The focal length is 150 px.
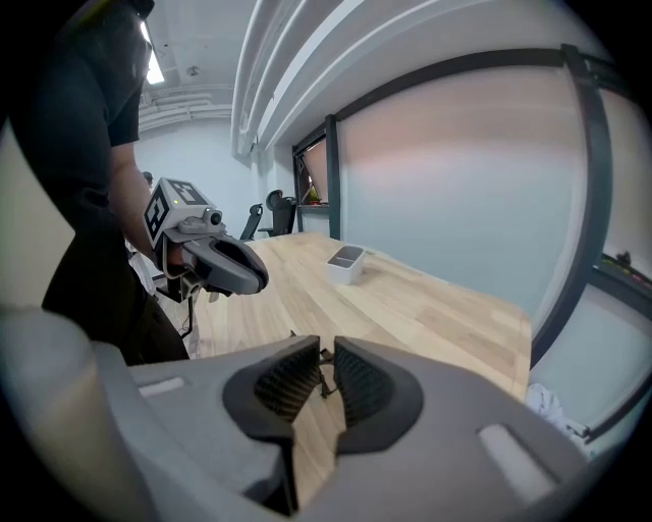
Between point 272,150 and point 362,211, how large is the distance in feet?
5.557

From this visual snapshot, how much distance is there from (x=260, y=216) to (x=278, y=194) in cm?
72.9

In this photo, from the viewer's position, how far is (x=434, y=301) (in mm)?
370

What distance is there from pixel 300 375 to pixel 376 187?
1.226 metres

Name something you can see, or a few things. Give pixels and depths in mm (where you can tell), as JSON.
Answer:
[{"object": "glasses", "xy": [323, 379]}, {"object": "box", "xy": [346, 261], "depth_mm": 516}]

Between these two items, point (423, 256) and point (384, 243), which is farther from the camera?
point (384, 243)

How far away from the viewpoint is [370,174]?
1.079 meters

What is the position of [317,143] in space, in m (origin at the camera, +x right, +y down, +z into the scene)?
(-0.115, -1.368, 1.540)

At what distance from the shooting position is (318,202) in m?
1.966

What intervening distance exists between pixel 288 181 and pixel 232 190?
1.145m

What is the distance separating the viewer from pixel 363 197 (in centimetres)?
120.9

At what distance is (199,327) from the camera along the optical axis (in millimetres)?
301

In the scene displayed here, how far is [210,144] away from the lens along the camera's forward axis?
6.142 feet

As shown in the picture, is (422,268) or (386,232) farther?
(386,232)

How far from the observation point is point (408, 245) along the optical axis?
0.972 m

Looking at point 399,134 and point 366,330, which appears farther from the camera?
point 399,134

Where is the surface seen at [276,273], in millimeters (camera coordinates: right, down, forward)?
(-197, 54, 580)

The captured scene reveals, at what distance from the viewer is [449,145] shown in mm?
560
